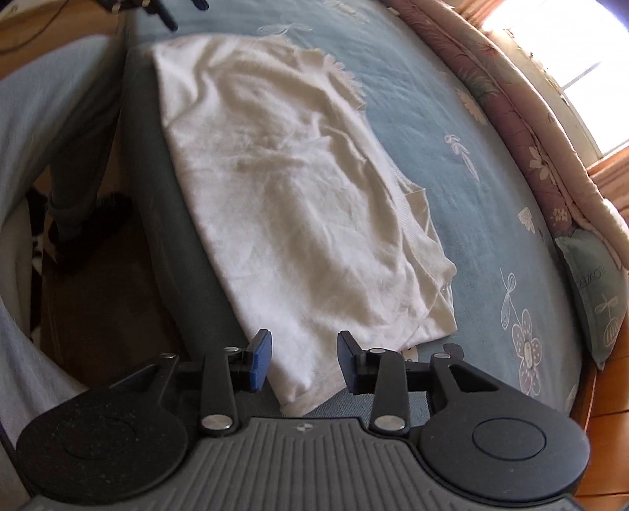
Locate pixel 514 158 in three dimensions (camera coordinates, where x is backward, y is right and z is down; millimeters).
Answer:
(-741, 703, -374)

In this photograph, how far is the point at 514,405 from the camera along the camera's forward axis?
0.176 feet

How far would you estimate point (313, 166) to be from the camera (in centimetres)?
27.1

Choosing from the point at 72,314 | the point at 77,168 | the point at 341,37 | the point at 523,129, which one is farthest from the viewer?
the point at 523,129

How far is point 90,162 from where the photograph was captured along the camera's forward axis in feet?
1.299

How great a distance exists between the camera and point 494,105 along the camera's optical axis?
0.730 metres

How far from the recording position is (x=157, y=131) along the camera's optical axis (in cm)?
22.9

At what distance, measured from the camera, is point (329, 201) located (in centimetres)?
26.7

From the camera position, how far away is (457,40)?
2.398 ft

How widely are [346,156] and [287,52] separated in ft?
0.623

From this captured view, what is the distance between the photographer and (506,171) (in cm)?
62.8

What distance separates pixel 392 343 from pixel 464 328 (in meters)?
0.144

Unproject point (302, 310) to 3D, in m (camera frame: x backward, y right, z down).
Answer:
(-0.233, -0.001, 0.032)

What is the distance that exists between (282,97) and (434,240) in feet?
0.819

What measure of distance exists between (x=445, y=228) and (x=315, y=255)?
0.729 feet

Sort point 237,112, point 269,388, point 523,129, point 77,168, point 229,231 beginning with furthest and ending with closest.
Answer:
point 523,129, point 77,168, point 237,112, point 229,231, point 269,388

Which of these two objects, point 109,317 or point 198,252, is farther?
point 109,317

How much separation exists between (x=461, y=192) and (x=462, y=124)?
291 mm

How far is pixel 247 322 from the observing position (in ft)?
0.672

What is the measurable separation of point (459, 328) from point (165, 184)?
350mm

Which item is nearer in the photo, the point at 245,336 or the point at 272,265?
the point at 245,336

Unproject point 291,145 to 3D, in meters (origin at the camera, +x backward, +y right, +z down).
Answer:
(-0.268, -0.013, -0.121)

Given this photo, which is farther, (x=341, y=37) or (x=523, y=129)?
(x=523, y=129)
